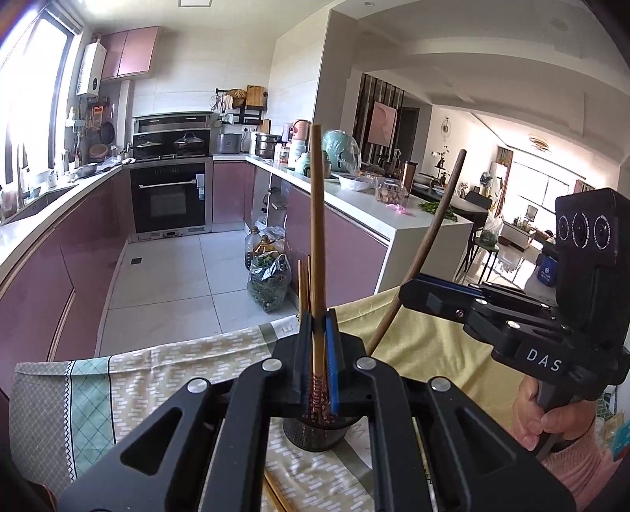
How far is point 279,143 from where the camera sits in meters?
1.90

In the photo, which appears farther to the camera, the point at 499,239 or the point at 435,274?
the point at 499,239

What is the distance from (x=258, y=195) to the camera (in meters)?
2.03

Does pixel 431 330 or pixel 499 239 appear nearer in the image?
pixel 431 330

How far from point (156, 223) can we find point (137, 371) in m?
2.25

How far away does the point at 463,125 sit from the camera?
4238 millimetres

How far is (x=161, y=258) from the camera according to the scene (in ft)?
5.93

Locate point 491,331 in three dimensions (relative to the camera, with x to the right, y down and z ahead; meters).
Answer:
(0.086, 0.037, 0.092)

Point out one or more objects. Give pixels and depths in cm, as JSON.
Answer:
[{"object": "table", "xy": [165, 378], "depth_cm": 26.9}]

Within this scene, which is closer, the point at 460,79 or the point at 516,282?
the point at 460,79

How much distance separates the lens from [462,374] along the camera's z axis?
1.121 feet

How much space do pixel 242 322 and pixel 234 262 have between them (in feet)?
2.31

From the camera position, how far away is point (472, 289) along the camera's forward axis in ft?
0.43

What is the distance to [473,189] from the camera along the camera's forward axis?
17.314 ft

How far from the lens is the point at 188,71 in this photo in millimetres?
1812

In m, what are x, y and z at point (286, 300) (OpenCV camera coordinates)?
(-0.202, 0.299, 1.594)

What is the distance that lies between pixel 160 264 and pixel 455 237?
2.10 meters

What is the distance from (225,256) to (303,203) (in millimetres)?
1071
